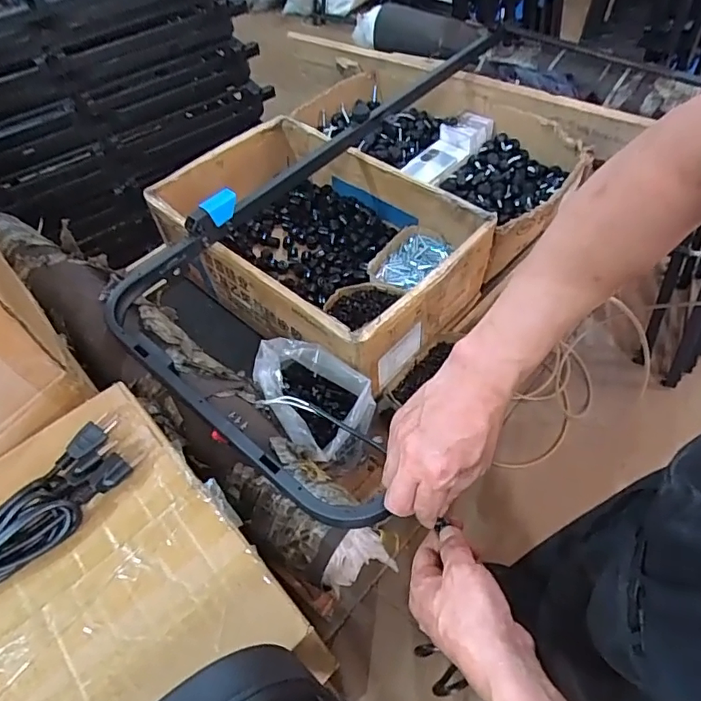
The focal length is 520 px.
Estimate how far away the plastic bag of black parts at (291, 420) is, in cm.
72.5
